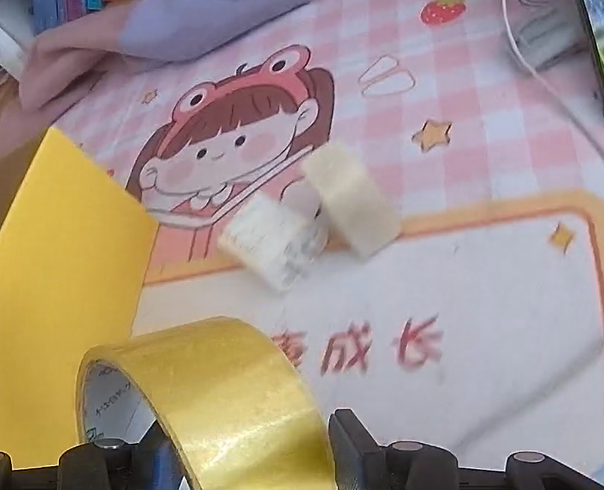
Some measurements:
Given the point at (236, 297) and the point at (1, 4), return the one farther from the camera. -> The point at (1, 4).
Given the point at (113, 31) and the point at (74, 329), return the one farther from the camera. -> The point at (113, 31).
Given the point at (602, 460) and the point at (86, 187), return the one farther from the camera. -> The point at (86, 187).
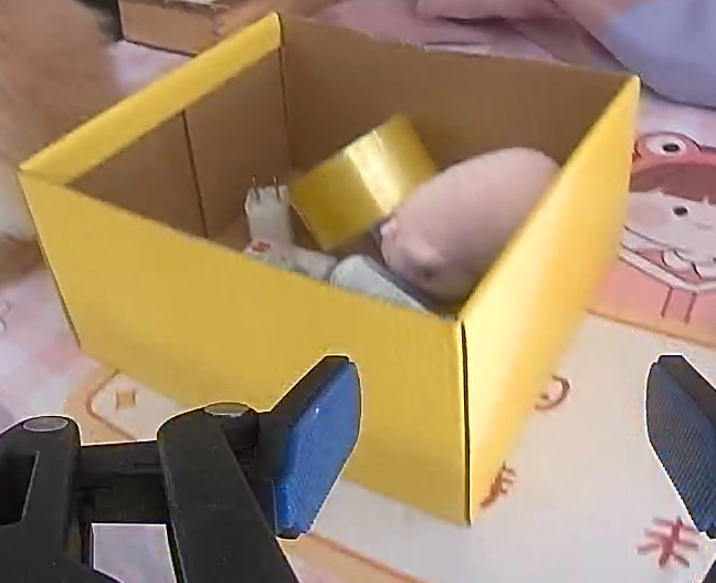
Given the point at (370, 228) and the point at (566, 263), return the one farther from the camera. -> The point at (370, 228).
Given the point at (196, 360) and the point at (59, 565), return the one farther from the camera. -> The point at (196, 360).
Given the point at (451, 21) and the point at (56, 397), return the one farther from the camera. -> The point at (451, 21).
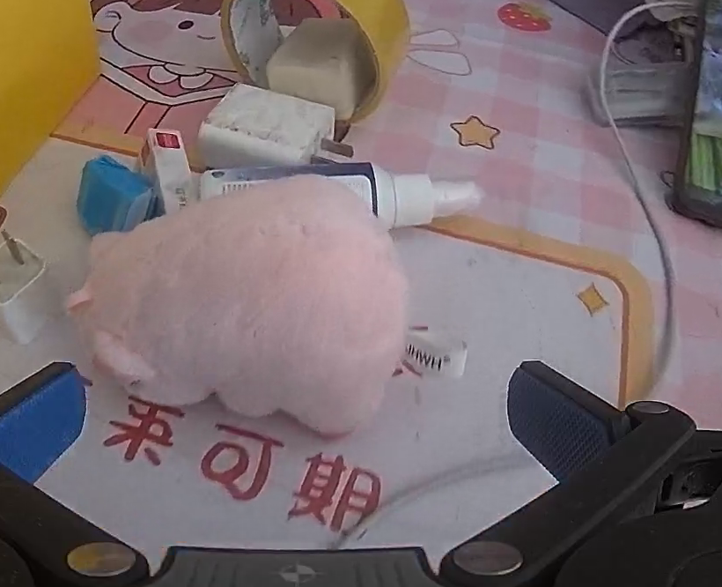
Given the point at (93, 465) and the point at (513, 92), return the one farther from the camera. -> The point at (513, 92).
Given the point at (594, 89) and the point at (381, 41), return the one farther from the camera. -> The point at (594, 89).
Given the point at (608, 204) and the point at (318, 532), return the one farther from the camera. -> The point at (608, 204).
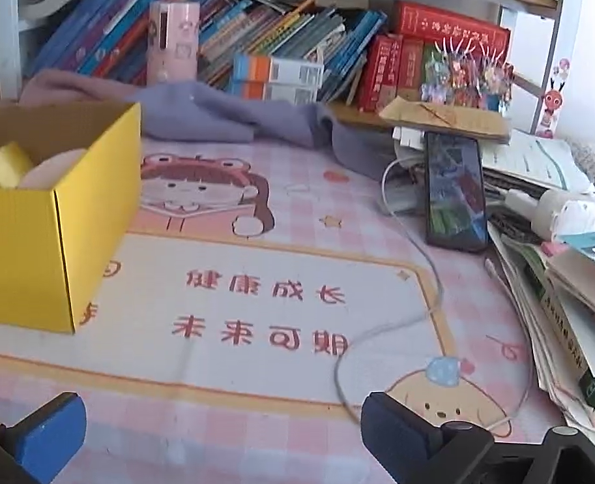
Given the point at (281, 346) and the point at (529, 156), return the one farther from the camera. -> The point at (529, 156).
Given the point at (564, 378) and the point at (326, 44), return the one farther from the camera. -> The point at (326, 44).
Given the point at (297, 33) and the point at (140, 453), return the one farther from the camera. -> The point at (297, 33).
